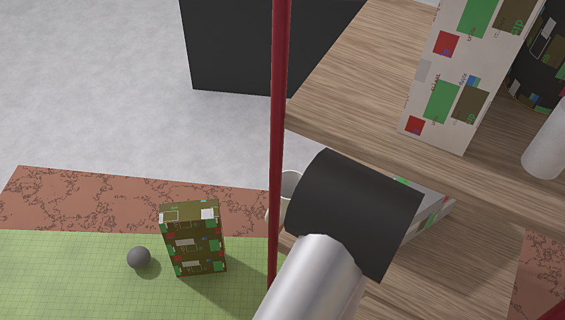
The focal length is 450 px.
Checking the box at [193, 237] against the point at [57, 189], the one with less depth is the box at [193, 237].
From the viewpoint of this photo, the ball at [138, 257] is 0.810 m away.
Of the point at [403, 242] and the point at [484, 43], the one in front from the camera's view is the point at [484, 43].
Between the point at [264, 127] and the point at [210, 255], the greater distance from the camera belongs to the point at [264, 127].
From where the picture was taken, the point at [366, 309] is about 0.790 m away.
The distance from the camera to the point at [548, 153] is 0.354 m.
